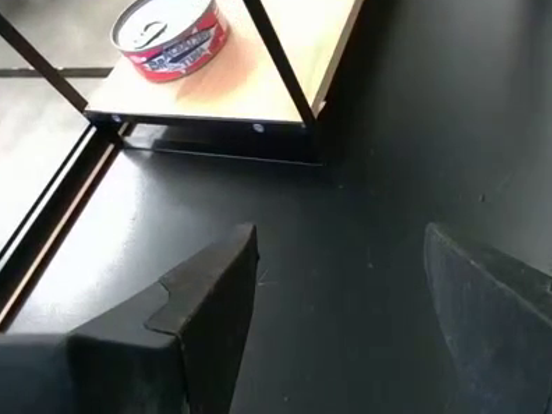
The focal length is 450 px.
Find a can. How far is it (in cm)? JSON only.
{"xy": [170, 28], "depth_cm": 32.6}
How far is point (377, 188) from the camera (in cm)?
28.4
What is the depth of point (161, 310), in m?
0.06
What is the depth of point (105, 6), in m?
2.57
